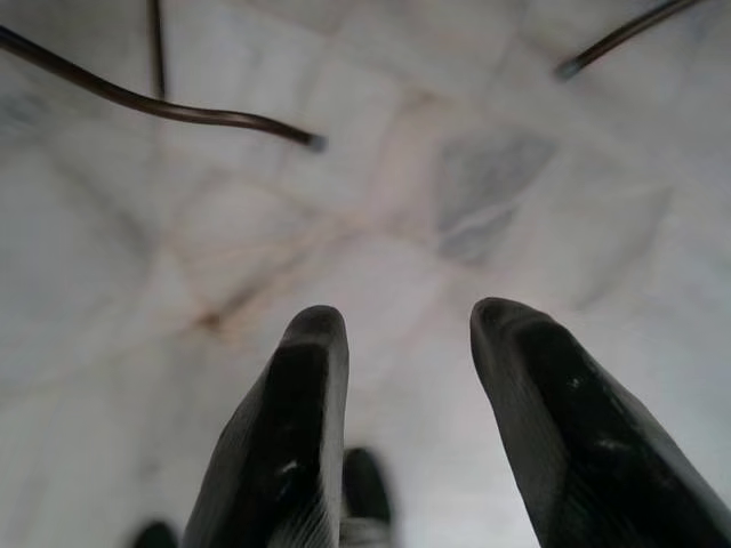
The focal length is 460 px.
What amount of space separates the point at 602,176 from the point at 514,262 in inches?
9.06

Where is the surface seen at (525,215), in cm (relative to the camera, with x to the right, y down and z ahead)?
(25.4, -7.9, 72.5)

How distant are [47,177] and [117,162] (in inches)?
5.10

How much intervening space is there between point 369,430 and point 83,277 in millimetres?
546

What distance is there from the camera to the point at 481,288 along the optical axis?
0.67m

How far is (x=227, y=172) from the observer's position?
2.572 feet

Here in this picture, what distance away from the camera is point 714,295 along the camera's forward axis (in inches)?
27.95

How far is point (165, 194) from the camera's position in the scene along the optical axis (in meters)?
0.79

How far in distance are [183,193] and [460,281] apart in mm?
484

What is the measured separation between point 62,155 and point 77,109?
9.1 centimetres

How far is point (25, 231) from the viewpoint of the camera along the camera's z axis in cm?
80.6

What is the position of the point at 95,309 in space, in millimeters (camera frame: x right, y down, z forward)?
(-450, 75, 773)

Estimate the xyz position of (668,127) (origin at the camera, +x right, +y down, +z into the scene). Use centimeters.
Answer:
(51.7, -23.4, 78.3)

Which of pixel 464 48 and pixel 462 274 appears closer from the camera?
pixel 462 274

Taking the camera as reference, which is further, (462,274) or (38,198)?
(38,198)

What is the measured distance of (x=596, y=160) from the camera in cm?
76.7

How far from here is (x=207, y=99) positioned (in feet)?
2.68

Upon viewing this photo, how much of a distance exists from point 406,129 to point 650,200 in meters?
0.42

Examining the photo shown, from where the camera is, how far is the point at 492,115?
787 mm

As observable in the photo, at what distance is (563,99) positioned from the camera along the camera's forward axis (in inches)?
31.20
